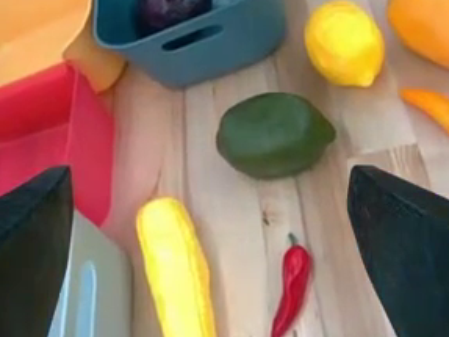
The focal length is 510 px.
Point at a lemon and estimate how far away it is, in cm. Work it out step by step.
Location: (344, 41)
Edge pixels: (305, 43), (384, 43)
Size in pixels = 384 - 305 = 79 px
Actual size ≈ 4.9 cm
Depth = focal length * actual size / size in pixels = 510 * 4.9 / 79 = 31.6 cm
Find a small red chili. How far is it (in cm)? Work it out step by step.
Location: (293, 284)
Edge pixels: (285, 335), (300, 245)
Size in pixels = sqrt((300 - 285)^2 + (335 - 245)^2) = 91 px
Actual size ≈ 5.1 cm
Depth = focal length * actual size / size in pixels = 510 * 5.1 / 91 = 28.6 cm
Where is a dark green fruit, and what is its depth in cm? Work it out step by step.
Location: (276, 132)
Edge pixels: (237, 103), (309, 168)
Size in pixels = sqrt((309 - 237)^2 + (168 - 103)^2) = 97 px
Actual size ≈ 6.2 cm
Depth = focal length * actual size / size in pixels = 510 * 6.2 / 97 = 32.6 cm
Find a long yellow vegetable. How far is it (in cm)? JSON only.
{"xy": [179, 286], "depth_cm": 30.1}
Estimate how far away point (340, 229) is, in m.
0.307
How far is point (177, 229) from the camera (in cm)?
32.1
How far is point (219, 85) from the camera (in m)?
0.410
